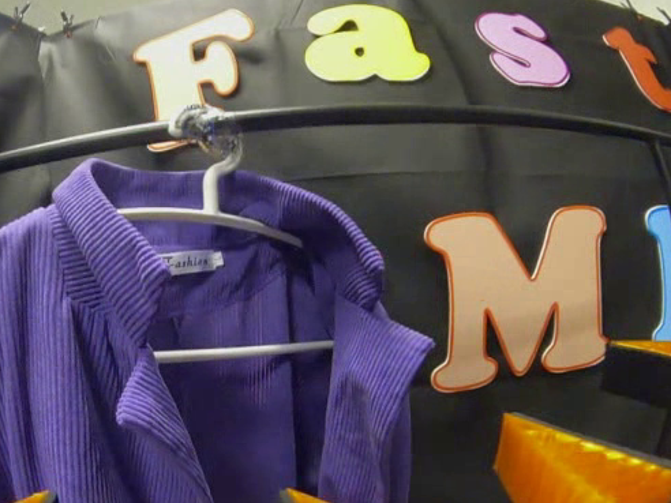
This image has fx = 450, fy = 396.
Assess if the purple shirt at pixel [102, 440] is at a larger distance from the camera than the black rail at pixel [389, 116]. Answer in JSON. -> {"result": false}
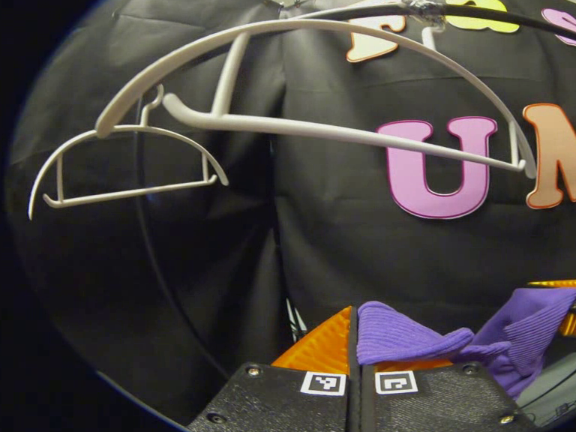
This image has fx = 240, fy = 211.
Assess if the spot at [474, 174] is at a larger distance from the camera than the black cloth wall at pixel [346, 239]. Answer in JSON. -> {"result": false}
